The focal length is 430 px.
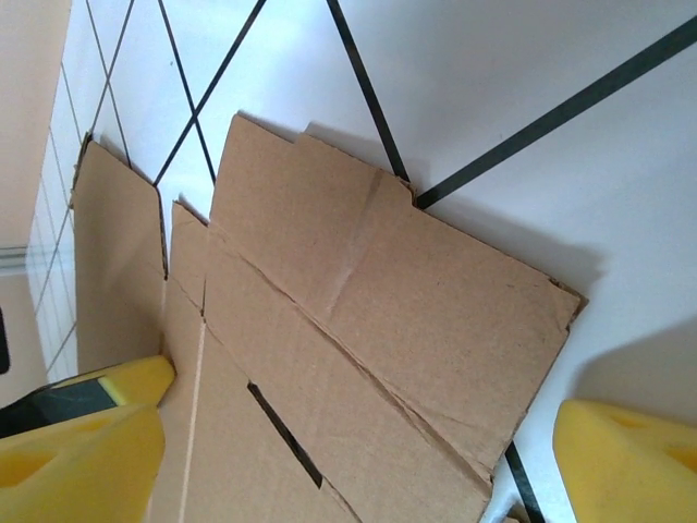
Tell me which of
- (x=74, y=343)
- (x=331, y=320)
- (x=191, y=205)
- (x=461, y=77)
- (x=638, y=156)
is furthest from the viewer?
(x=74, y=343)

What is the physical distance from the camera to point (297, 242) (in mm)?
158

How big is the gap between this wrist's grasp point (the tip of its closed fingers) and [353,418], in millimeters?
57

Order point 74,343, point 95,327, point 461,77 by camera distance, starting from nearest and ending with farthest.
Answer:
point 461,77, point 95,327, point 74,343

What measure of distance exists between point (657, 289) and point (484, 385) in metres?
0.045

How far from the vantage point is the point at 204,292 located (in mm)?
222

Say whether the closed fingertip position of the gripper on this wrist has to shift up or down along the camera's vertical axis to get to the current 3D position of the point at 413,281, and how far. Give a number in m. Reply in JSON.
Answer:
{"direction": "up", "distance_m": 0.030}

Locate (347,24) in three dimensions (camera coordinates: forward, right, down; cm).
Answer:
(12.7, 0.0, -7.2)

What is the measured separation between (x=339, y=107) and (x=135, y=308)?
24.8 centimetres

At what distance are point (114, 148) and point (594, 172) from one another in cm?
31.4

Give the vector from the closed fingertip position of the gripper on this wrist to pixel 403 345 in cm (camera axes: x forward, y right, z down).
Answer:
(3.4, 1.4, -1.1)

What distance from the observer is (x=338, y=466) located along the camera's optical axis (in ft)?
0.513

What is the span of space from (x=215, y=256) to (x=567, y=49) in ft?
0.552

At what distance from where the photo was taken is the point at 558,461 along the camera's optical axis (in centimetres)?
9.2

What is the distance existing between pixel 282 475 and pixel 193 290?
0.106m

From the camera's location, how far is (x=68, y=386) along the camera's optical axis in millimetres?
228

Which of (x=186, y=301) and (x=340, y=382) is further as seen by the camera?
(x=186, y=301)

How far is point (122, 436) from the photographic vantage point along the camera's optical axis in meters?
0.079

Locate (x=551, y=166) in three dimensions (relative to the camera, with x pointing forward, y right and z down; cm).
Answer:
(9.0, 4.3, -2.1)

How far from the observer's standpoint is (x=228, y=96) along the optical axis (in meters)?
0.182

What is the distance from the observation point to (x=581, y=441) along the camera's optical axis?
83mm

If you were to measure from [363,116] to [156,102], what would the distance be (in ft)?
0.540

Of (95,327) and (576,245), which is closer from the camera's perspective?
(576,245)

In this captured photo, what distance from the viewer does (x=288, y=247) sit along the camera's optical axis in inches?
6.42

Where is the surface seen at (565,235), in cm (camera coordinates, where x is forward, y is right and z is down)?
(9.0, 4.6, -0.6)

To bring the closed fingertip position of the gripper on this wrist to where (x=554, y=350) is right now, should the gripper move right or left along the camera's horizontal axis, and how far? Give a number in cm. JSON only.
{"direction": "right", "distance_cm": 4.3}

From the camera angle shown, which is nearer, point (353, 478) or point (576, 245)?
point (576, 245)
